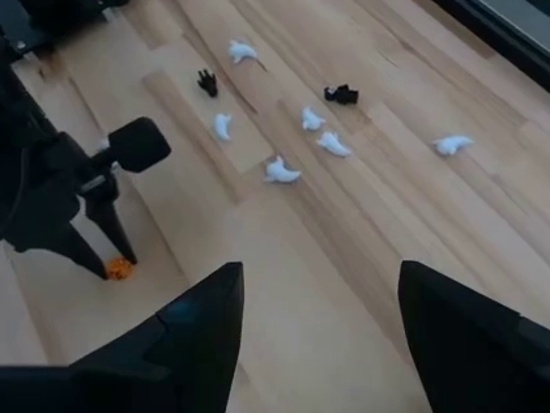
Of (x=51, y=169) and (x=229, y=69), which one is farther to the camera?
(x=229, y=69)

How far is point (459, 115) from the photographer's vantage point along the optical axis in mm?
414

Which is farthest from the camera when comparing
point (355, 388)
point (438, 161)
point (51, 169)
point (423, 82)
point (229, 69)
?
point (229, 69)

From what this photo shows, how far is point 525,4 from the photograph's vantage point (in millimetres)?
1543

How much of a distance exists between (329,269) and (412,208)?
94mm

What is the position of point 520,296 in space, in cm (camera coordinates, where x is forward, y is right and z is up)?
(33.9, 19.9, -7.2)

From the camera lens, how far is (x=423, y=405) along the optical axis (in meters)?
0.317

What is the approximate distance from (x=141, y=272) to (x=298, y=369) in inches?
6.46

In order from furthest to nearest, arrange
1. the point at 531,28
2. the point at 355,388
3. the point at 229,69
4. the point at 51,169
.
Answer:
the point at 531,28 → the point at 229,69 → the point at 355,388 → the point at 51,169

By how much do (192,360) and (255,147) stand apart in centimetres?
37.4

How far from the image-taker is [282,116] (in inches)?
17.29

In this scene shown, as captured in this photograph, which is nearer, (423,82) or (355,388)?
(355,388)

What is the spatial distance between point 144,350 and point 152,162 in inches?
10.97

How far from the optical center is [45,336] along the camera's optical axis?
1.234ft

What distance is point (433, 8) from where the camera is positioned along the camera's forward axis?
0.473 metres

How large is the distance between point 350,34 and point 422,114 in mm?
130

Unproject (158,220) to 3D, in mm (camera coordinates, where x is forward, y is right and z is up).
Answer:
(409, -111, -13)

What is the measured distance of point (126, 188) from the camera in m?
0.428

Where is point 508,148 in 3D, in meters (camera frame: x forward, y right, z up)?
(0.394, 0.219, 0.054)

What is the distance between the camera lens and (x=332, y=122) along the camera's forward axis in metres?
0.430

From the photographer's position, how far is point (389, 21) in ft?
1.553

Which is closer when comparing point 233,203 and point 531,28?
point 233,203

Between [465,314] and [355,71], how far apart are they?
1.360 ft
